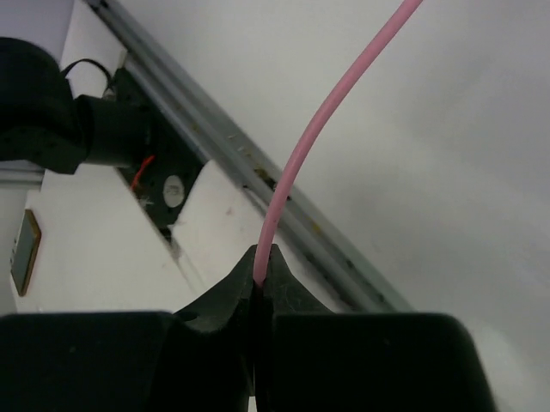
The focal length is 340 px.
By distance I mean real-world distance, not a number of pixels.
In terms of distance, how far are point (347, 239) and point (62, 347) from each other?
18.2cm

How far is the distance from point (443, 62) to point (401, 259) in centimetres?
10.2

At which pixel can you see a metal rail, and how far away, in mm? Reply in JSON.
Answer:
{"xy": [311, 233], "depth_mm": 221}

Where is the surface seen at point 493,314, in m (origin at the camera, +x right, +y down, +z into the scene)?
(0.099, 0.048, 0.153)

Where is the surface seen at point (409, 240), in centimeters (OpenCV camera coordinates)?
(7.0, 1.7, 17.8)

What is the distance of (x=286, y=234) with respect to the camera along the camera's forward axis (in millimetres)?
235

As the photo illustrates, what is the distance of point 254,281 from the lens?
0.101 m

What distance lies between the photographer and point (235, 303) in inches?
3.26

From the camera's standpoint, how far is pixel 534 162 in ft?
0.468

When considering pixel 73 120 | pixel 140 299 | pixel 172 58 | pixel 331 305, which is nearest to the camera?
pixel 331 305

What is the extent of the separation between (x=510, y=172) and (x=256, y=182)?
0.535 feet

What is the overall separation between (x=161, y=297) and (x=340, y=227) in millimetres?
225

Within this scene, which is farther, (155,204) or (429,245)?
(155,204)

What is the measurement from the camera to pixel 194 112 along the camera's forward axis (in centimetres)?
30.3

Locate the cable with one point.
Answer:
[296, 163]

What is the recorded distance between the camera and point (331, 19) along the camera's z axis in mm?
208

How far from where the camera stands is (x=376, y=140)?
18.9cm

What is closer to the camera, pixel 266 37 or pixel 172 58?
pixel 266 37

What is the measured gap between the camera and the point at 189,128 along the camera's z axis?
309 millimetres
